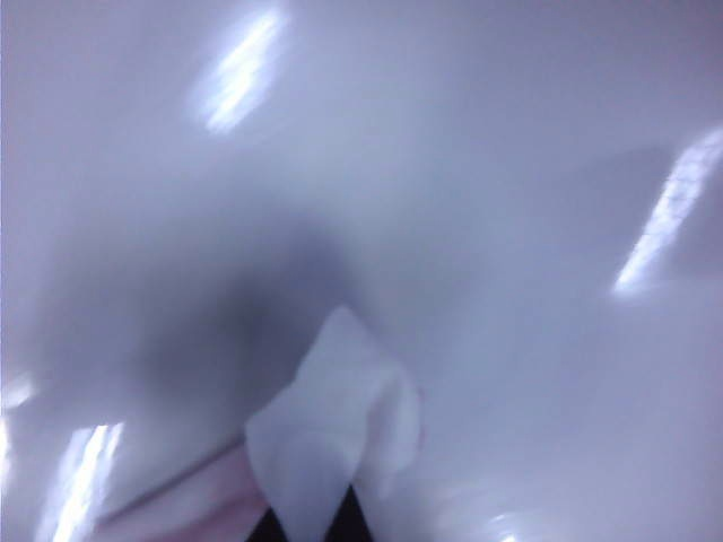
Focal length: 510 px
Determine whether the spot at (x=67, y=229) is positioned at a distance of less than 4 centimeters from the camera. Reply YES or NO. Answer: NO
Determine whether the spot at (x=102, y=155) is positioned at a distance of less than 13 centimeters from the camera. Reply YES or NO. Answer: YES
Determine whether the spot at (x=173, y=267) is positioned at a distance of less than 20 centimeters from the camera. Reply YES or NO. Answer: YES
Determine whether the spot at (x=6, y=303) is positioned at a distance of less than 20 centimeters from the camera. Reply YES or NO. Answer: YES
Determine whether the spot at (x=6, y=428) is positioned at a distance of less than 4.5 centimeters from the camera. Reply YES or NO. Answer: NO
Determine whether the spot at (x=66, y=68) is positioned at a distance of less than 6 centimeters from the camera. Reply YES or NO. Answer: NO
